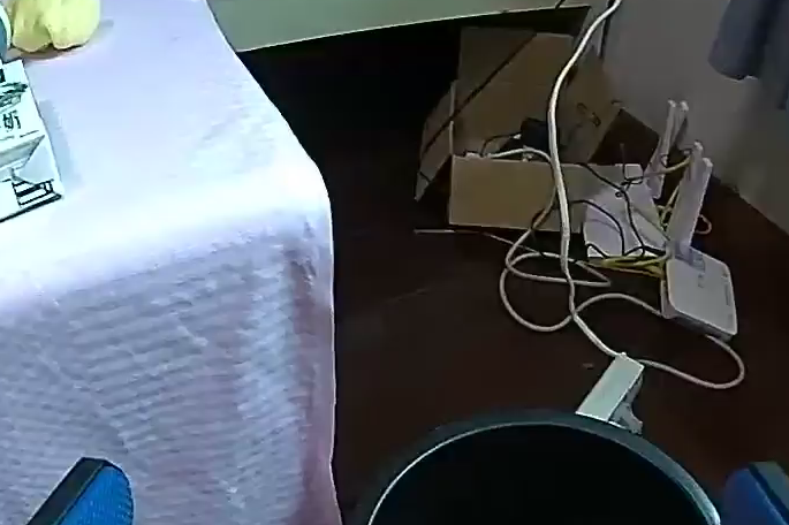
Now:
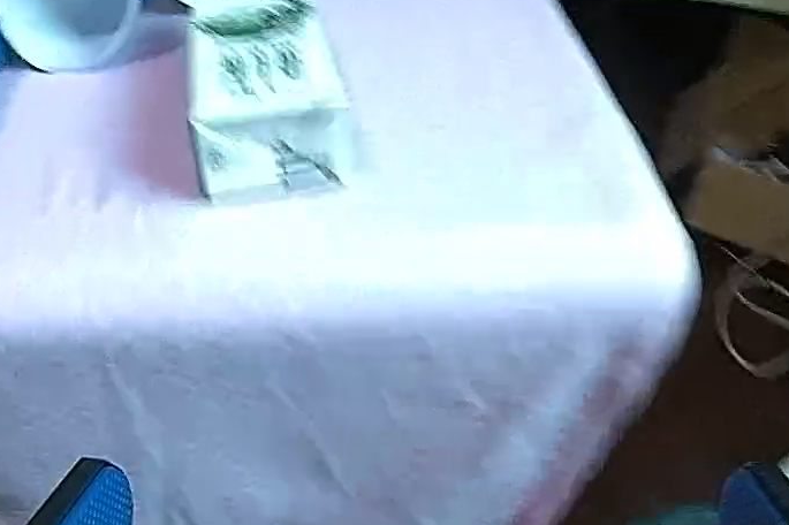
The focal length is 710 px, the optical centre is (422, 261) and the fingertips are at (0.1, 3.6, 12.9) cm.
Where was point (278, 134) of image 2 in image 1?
[12, 171]
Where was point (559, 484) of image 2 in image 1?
[323, 421]
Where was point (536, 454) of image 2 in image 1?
[284, 391]
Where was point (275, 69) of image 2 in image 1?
[1, 126]
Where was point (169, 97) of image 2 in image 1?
out of view
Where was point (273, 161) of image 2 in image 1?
[13, 193]
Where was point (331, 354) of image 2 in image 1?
[74, 315]
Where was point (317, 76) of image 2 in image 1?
[29, 124]
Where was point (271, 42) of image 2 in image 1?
out of view
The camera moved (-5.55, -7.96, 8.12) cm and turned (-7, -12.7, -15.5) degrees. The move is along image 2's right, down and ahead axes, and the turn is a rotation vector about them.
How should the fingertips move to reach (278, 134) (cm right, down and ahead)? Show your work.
Same point in image 1: (12, 171)
Lens distortion: too large to triangulate
Depth by eye ≈ 23.8 cm
Right of the camera ≈ -5.0 cm
Down from the camera ≈ -4.4 cm
From the fingertips = (right, down, depth) - fingertips = (-5.0, -4.4, 23.8) - (0.1, 3.6, 12.9) = (-5.1, -8.0, 10.9) cm
Between the fingers? no
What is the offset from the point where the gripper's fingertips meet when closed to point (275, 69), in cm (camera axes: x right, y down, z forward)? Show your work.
Same point in image 1: (1, 126)
Lens distortion: too large to triangulate
Depth by eye ≈ 24.4 cm
Right of the camera ≈ -5.3 cm
Down from the camera ≈ -6.9 cm
From the fingertips = (right, down, depth) - fingertips = (-5.3, -6.9, 24.4) - (0.1, 3.6, 12.9) = (-5.4, -10.5, 11.5) cm
Between the fingers? no
